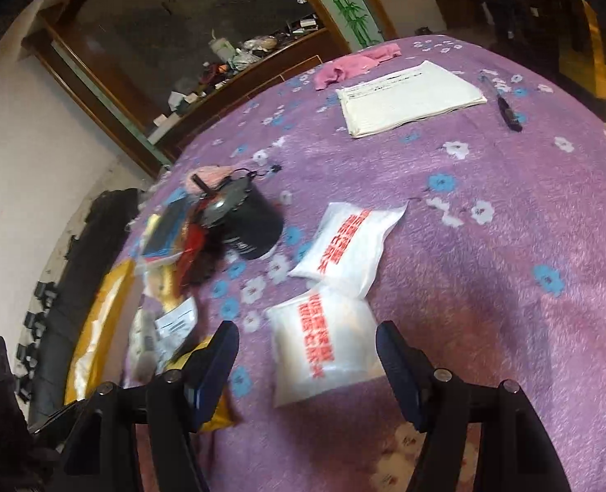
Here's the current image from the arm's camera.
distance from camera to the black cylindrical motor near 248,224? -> It's 203 mm away.
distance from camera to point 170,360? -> It's 168 mm away.
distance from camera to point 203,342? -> It's 186 mm away.
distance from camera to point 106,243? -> It's 1098 mm away.
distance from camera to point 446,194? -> It's 156 mm away.
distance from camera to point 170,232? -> It's 218 mm away.
